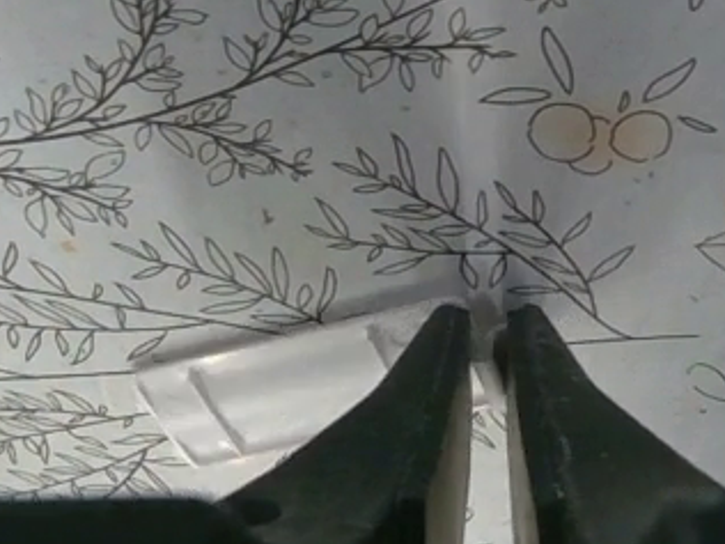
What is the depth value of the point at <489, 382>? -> 160 millimeters.
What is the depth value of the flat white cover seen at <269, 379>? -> 164 millimeters.
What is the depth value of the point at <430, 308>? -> 151 millimeters.
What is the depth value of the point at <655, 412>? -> 162 millimeters.
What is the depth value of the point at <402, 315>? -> 152 millimeters.
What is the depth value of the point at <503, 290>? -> 148 millimeters.
